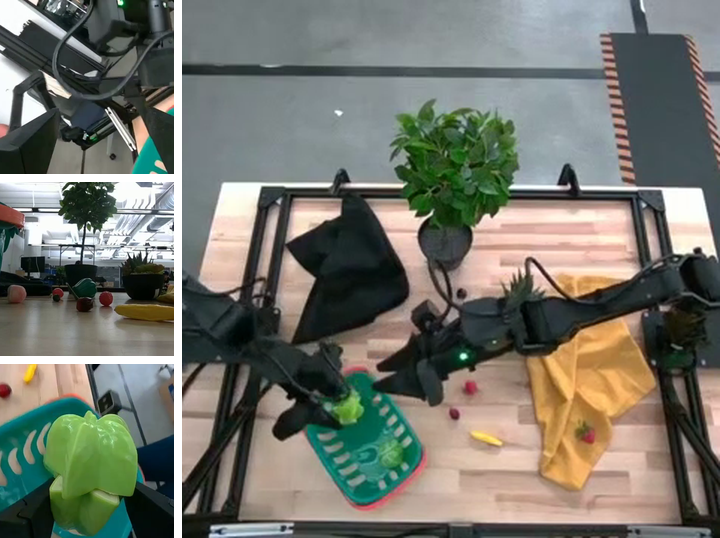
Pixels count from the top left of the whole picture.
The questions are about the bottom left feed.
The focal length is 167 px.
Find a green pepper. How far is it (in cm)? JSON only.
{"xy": [89, 471], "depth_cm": 7.8}
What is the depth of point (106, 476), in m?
0.080
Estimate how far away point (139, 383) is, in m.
2.664
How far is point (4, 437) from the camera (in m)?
0.152
